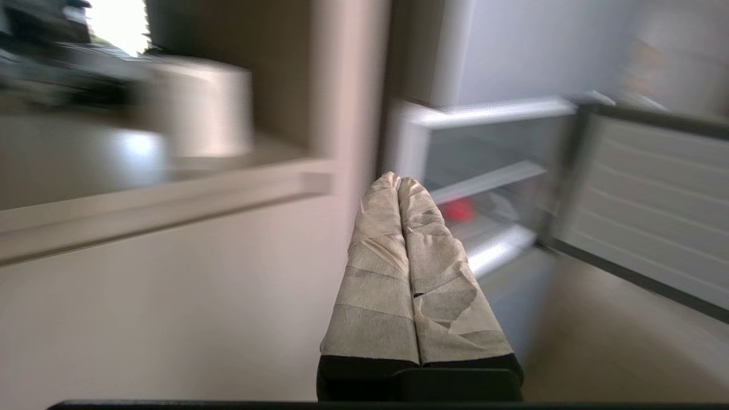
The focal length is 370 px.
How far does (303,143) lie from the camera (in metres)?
0.486

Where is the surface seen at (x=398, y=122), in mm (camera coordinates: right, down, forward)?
(46, -115, 496)

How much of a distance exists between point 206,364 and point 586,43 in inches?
29.37

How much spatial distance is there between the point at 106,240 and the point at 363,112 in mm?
297

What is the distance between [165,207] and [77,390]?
0.204 meters

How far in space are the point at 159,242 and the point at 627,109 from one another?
890 millimetres

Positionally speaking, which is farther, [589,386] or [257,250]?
[589,386]

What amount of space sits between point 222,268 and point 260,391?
230mm

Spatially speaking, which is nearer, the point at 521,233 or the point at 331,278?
the point at 331,278

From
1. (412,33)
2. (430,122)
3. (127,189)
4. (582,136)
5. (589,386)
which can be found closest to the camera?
(127,189)

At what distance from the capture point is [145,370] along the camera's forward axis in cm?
41.0

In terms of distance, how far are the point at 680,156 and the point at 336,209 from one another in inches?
28.03

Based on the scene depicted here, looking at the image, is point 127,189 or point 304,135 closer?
point 127,189

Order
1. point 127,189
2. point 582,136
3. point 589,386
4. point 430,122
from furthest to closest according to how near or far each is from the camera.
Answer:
point 589,386 > point 582,136 > point 430,122 > point 127,189

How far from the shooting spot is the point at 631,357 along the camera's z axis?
63.83 inches

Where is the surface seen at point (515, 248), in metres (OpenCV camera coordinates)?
(0.379, 0.100, 0.928)

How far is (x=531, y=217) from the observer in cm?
95.9

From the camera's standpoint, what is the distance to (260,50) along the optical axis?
519 millimetres

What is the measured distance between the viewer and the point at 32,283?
1.038 feet

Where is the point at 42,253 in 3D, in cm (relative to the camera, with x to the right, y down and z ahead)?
(-27.1, 3.8, 31.4)

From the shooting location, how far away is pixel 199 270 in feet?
1.351

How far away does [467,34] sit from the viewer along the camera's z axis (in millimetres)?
401

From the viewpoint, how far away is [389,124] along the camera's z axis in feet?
1.667
